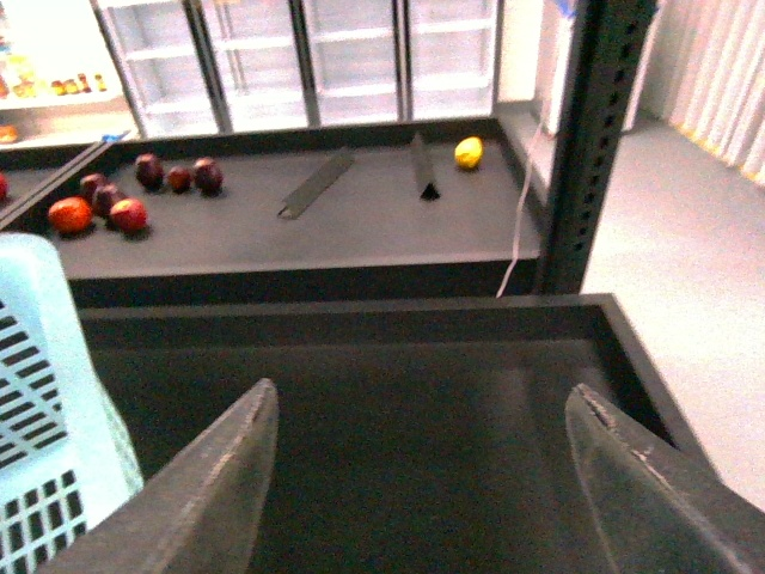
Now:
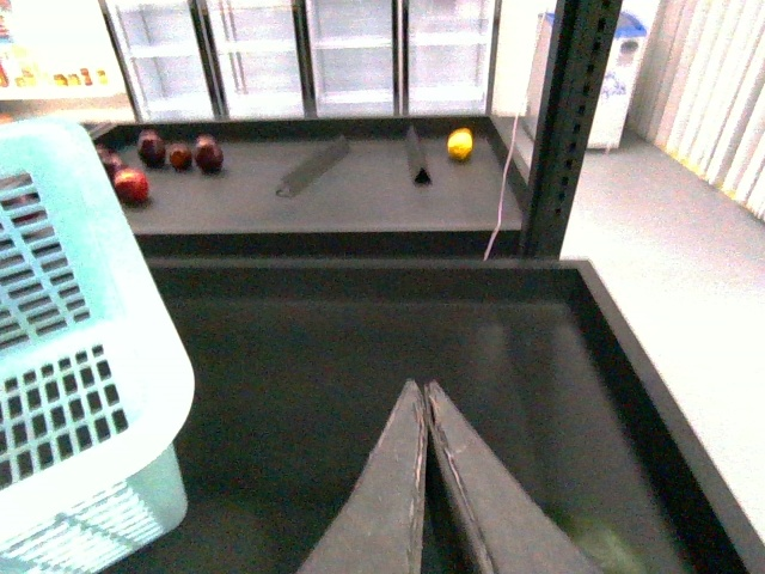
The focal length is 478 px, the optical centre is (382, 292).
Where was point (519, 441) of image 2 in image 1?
[544, 513]
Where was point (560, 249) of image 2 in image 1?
[581, 282]
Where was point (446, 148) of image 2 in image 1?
[453, 156]
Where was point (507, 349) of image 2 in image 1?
[527, 398]
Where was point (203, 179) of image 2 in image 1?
[203, 201]
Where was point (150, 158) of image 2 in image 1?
[147, 180]
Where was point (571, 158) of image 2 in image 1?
[592, 190]
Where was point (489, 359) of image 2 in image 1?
[508, 410]
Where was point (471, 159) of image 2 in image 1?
[480, 167]
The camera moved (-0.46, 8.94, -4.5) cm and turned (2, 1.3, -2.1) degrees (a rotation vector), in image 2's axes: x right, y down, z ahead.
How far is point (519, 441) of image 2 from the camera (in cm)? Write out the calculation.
Match in image 1: (544, 513)
Lens distortion: small
Without the rotation = (544, 513) rotated by (-2, -1.3, 2.1) degrees = (526, 538)
Parallax in y = 538 - 441 = 97 px
Pixels from centre = 538 - 292 = 246 px
Depth = (focal length * move down - pixels from centre * move ahead) / parallax = (478 * 8.94 - 246 * (-4.5)) / 97 = (4273.32 - (-1107)) / 97 = 5380.32 / 97 = 55.5 cm
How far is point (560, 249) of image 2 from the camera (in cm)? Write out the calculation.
Match in image 1: (581, 282)
Lens distortion: small
Without the rotation = (581, 282) rotated by (-2, -1.3, 2.1) degrees = (568, 306)
Parallax in y = 306 - 249 = 57 px
Pixels from centre = 306 - 292 = 14 px
Depth = (focal length * move down - pixels from centre * move ahead) / parallax = (478 * 8.94 - 14 * (-4.5)) / 57 = (4273.32 - (-63)) / 57 = 4336.32 / 57 = 76.1 cm
